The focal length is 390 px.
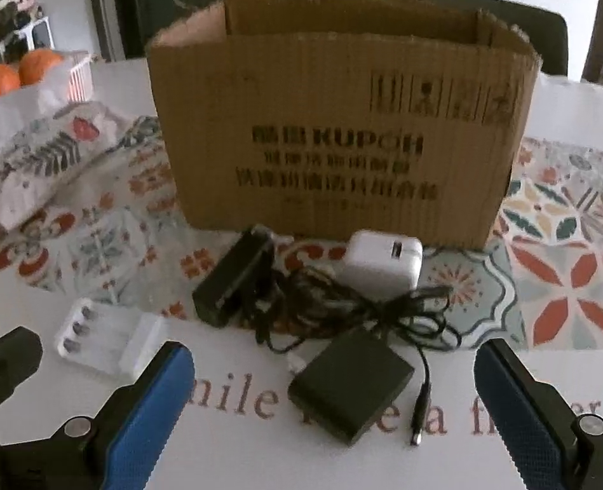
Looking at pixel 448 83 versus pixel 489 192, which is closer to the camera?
pixel 448 83

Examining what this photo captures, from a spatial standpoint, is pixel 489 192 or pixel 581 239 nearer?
pixel 489 192

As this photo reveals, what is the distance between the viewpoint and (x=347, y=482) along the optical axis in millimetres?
165

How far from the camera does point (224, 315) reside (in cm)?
22.9

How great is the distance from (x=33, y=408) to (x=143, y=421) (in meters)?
0.191

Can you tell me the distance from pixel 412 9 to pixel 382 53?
5.65 inches

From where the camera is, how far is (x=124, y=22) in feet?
4.926

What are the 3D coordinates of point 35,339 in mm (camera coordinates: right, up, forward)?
(-101, -35, 120)

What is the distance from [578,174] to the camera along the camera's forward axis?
0.337 meters

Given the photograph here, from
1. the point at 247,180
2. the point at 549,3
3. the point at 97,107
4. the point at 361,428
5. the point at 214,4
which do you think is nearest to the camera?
the point at 361,428

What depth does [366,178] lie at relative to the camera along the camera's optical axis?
0.238m

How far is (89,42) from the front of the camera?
1488 mm

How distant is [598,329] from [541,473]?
0.690 feet

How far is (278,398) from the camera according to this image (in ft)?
0.662

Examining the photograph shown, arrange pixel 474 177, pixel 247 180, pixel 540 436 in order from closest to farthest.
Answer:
pixel 540 436, pixel 474 177, pixel 247 180

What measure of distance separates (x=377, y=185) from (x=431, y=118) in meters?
0.057

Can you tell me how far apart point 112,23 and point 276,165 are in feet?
5.854

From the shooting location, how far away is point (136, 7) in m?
1.447

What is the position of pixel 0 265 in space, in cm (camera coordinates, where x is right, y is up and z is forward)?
(-28.4, -2.0, 28.9)

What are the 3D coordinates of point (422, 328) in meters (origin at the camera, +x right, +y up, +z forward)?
(0.072, -0.051, 0.224)

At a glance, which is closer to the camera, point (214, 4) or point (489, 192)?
point (489, 192)

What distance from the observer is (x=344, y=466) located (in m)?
0.171

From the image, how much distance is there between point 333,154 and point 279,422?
156 millimetres
